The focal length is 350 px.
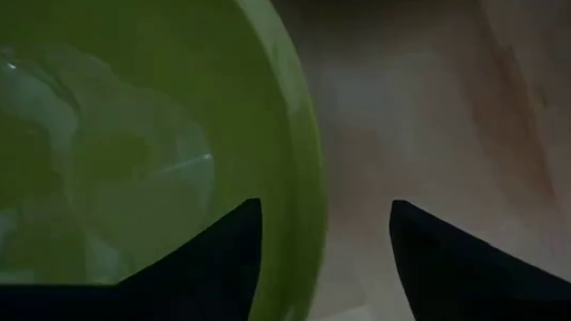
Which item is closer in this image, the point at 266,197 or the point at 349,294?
the point at 266,197

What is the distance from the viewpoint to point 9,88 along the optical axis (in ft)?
0.517

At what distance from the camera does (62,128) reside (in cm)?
16.1

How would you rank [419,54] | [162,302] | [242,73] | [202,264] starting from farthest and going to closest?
[419,54] → [242,73] → [202,264] → [162,302]

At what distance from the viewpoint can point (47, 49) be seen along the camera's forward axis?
0.155 meters

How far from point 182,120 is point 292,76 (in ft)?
0.239

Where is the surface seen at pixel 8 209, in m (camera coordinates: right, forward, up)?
(-0.128, 0.162, -0.023)

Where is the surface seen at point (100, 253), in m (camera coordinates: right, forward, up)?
(-0.087, 0.165, -0.044)

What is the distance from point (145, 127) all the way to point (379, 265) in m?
0.125

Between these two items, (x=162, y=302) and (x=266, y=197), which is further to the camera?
(x=266, y=197)

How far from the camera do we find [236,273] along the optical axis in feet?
0.238

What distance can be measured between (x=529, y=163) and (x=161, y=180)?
6.50 inches

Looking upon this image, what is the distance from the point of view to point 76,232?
6.49 inches

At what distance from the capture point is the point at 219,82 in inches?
5.64

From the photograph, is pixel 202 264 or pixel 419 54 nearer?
pixel 202 264

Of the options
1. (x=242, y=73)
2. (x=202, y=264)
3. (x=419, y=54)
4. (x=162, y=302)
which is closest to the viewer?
(x=162, y=302)

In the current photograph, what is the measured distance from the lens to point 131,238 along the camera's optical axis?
165mm

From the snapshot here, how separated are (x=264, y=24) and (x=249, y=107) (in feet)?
0.137

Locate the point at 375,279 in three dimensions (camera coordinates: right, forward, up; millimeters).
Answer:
(42, 162, -55)

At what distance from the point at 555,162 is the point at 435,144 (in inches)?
2.04

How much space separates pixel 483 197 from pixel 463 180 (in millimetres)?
11

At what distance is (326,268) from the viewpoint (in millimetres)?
166

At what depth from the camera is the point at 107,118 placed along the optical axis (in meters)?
0.160
